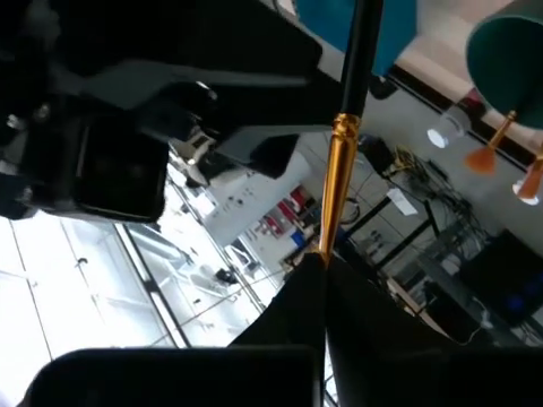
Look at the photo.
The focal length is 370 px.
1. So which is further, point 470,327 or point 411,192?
Point 411,192
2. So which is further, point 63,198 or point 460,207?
Point 460,207
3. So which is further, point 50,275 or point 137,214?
Point 50,275
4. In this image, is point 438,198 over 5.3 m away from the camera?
No
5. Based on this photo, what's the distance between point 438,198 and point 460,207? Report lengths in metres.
0.27 m
